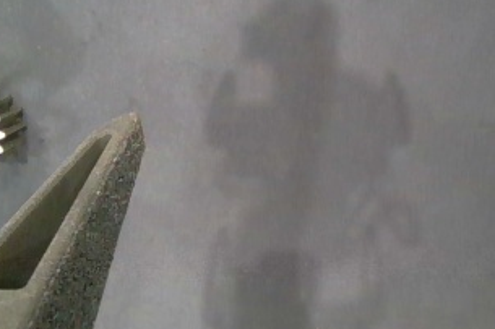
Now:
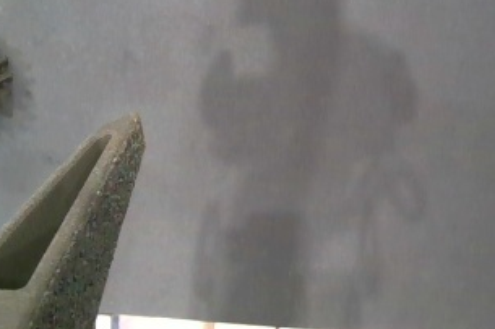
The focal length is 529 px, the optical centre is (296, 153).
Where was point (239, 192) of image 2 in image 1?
[242, 224]
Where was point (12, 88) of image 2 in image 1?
[26, 136]
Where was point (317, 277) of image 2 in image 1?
[320, 305]
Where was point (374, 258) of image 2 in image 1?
[374, 283]
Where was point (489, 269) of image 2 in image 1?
[486, 289]
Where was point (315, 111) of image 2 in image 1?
[310, 144]
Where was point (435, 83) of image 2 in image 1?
[421, 113]
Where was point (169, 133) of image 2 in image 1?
[174, 172]
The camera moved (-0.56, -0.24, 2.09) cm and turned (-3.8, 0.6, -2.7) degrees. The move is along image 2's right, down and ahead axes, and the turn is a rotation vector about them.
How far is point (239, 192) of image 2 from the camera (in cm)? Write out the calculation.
Same point in image 1: (242, 224)
Lens distortion: small
Without the rotation = (242, 224) rotated by (3.8, -0.6, 2.7) degrees = (234, 186)
Disparity in y = 186 − 192 = -6 px, too small to triangulate
Depth by eye ≈ 35.5 cm
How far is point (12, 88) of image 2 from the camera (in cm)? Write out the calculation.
Same point in image 1: (26, 136)
Lens distortion: small
Without the rotation = (26, 136) rotated by (3.8, -0.6, 2.7) degrees = (20, 88)
Disparity in x = 20 − 12 = 8 px, too small to triangulate
Depth by eye ≈ 32.5 cm
